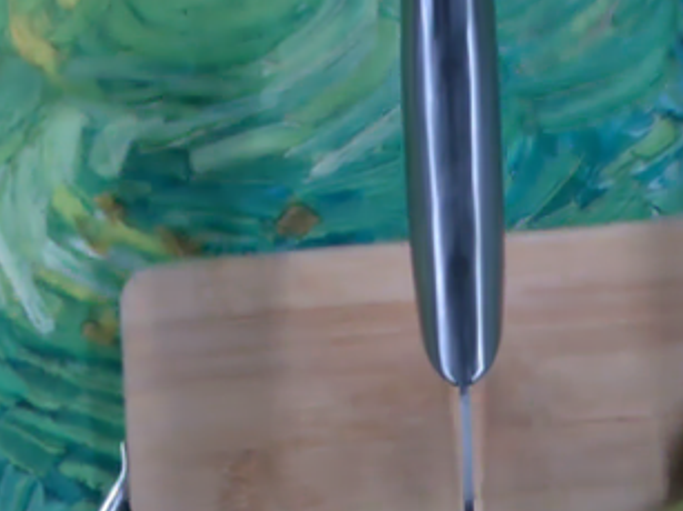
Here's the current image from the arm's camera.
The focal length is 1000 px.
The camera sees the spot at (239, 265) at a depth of 29.5 centimeters.
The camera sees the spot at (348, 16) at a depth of 31.8 centimeters.
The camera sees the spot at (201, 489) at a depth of 28.8 centimeters.
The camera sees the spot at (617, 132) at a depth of 30.2 centimeters.
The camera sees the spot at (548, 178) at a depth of 30.2 centimeters.
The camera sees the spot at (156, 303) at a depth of 29.6 centimeters.
